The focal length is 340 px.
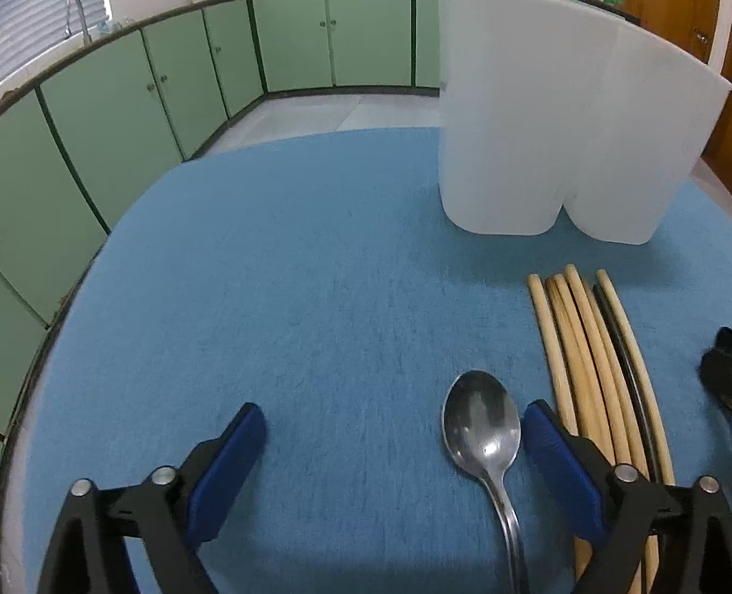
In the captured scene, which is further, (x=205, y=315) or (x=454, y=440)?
(x=205, y=315)

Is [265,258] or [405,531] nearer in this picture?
[405,531]

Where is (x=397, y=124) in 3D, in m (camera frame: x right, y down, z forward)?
(0.128, -0.773, 1.359)

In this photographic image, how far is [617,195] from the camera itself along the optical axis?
137 mm

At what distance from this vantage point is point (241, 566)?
8.9 cm

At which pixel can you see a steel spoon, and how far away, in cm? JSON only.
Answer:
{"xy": [483, 429], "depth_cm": 10.7}

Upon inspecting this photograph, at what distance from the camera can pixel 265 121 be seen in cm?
152.8

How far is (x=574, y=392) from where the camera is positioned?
11.9 cm

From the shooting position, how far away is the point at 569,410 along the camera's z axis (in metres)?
0.111

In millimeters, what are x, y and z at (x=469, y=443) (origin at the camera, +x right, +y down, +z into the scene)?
(36, 51, 105)

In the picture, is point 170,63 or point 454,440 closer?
point 454,440

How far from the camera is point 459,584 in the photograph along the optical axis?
0.081m

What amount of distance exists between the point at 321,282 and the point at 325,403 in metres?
0.063

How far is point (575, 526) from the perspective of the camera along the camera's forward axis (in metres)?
0.061

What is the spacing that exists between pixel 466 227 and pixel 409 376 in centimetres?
9.3

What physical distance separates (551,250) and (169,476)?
203 millimetres

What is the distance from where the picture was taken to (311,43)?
1.461m

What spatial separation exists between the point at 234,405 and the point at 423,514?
0.088 metres
